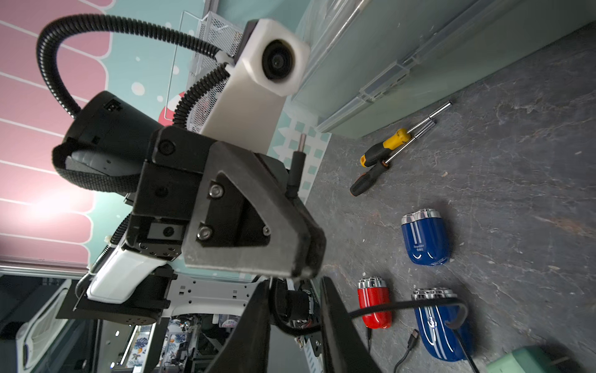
### How far away does point [488, 176] sit from the point where this was shot?
26.2 centimeters

### How far does point [364, 30] lie from the point of view of this shot?
26.8 centimeters

### What's the camera's distance to point [532, 310]?
20.5 centimeters

